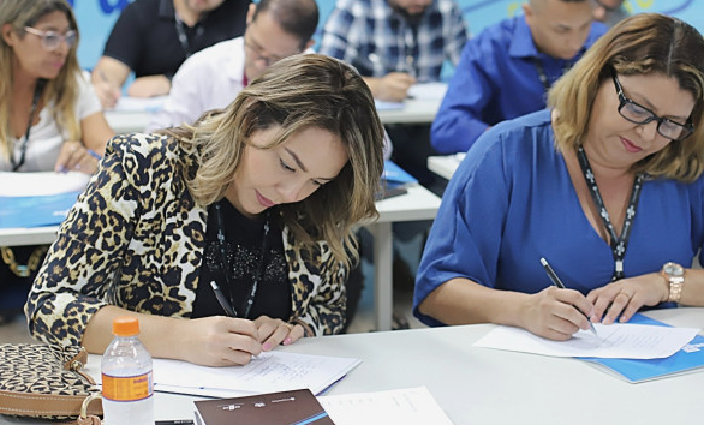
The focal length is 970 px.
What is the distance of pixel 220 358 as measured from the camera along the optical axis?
172 centimetres

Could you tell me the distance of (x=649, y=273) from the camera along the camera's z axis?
2233 mm

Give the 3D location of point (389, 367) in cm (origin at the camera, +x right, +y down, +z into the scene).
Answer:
(7, 29, 178)

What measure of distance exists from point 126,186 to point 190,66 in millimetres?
1984

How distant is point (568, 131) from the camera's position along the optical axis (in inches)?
86.8

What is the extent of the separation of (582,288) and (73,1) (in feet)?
17.3

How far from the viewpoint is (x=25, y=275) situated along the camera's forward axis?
2930mm

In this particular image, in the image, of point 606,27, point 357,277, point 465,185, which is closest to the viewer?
point 465,185

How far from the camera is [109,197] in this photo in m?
1.85

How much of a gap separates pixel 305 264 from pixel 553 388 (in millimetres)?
617

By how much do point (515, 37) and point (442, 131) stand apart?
0.49 m

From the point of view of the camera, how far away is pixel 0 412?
1.51 m

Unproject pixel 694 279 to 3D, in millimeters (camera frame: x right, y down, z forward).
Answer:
(772, 150, 2151)

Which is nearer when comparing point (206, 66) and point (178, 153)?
point (178, 153)

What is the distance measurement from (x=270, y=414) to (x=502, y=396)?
0.42m

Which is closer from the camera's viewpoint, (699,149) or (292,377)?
(292,377)

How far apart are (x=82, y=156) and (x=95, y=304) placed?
1567 mm

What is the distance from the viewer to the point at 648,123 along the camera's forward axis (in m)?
2.10

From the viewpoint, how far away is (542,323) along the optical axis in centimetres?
191

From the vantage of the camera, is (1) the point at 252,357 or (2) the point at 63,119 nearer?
(1) the point at 252,357

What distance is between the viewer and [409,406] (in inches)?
62.0

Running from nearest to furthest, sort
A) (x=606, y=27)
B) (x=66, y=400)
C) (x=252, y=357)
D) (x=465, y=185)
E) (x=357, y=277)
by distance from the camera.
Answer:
(x=66, y=400)
(x=252, y=357)
(x=465, y=185)
(x=357, y=277)
(x=606, y=27)

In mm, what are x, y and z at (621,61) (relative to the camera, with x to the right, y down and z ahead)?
(603, -337, 2131)
